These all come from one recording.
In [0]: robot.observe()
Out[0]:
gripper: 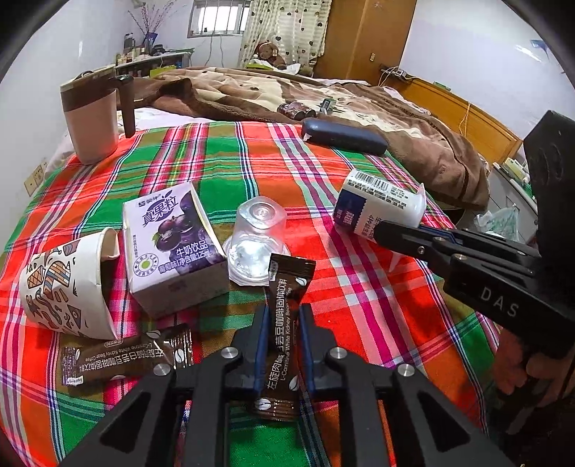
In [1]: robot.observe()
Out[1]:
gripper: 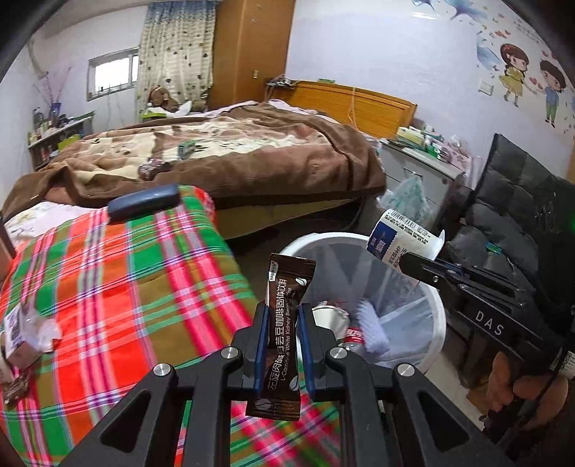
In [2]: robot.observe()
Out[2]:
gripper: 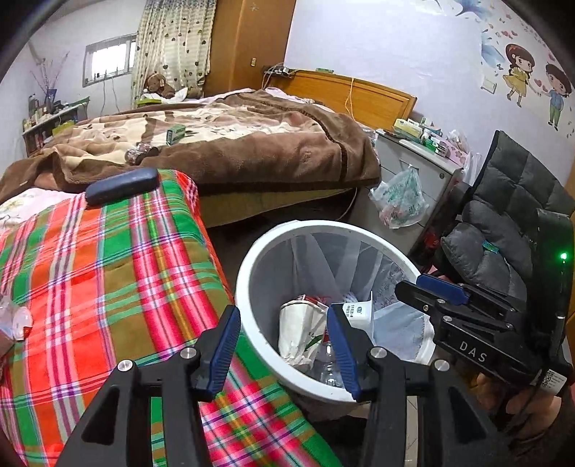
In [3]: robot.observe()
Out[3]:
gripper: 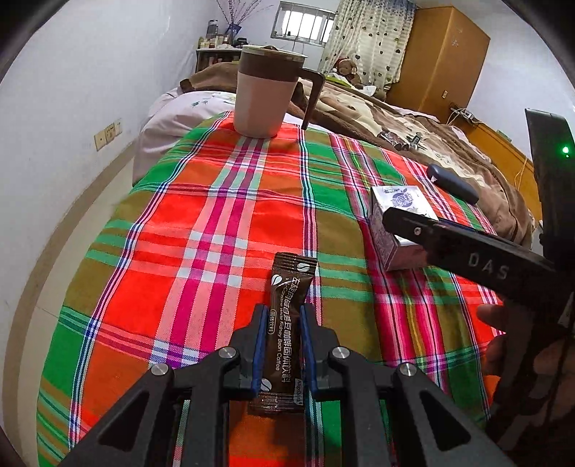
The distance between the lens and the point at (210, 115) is forty-three centimetres.
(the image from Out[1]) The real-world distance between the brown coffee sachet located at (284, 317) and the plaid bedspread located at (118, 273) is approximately twenty-five centimetres.
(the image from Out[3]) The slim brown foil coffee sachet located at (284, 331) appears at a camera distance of ten centimetres.
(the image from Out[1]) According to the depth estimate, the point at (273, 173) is seventy-two centimetres from the camera.
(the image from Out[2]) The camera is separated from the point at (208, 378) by six centimetres.
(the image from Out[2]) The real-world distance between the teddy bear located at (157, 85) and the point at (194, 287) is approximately two hundred fifty-eight centimetres.
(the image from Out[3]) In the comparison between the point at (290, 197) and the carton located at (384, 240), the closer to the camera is the carton located at (384, 240).
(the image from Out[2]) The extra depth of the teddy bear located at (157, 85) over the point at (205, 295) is one hundred fifty centimetres.
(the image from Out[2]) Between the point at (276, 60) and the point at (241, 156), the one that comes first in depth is the point at (241, 156).
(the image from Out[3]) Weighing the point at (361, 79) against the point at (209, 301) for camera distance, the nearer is the point at (209, 301).
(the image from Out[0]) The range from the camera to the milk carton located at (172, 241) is ten centimetres.
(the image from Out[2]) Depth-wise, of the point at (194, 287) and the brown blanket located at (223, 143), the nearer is the point at (194, 287).
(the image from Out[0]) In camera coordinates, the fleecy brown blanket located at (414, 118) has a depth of one hundred centimetres.
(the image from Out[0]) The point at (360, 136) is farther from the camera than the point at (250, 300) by twenty centimetres.
